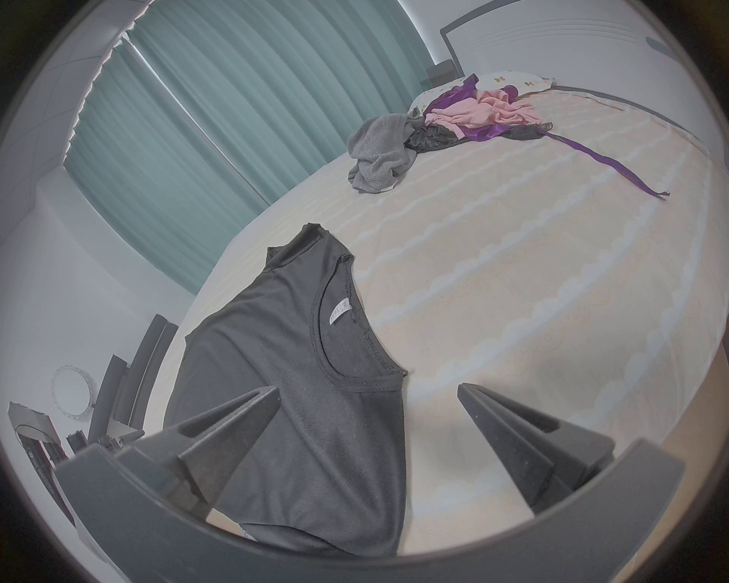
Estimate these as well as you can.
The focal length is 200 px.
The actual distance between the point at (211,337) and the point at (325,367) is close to 393 millimeters.
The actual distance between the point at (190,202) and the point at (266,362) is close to 2017 millimeters.
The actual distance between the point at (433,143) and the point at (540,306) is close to 454 millimeters.
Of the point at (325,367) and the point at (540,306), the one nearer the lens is the point at (540,306).
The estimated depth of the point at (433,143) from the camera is 386 millimeters.
